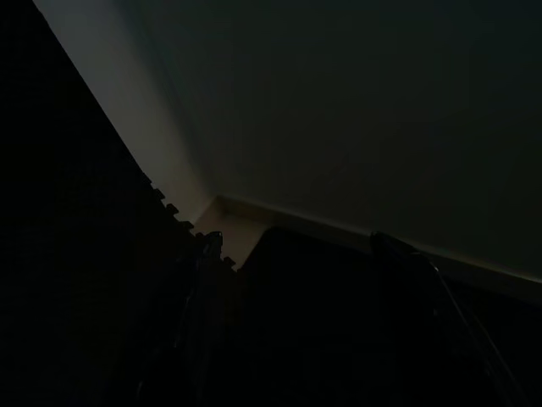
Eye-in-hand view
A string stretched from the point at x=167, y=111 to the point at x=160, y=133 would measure 58 millimeters.
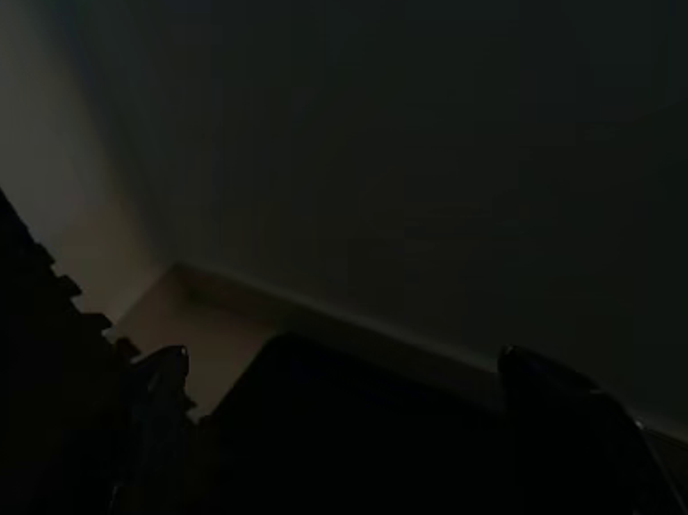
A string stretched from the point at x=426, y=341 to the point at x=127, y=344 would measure 383 millimeters.
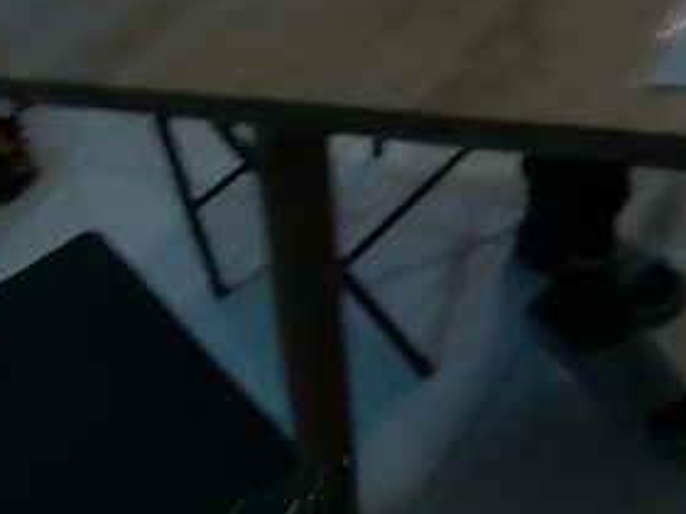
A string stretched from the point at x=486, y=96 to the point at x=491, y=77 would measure 13 millimeters.
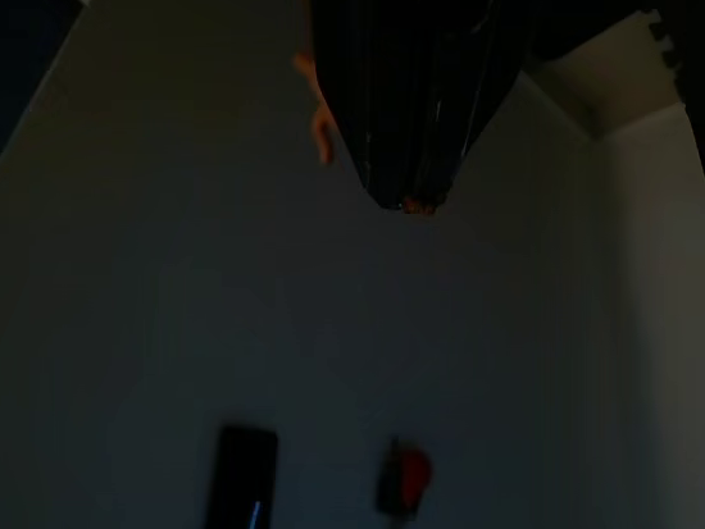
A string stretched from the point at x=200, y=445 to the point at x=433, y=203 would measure 316 millimeters.
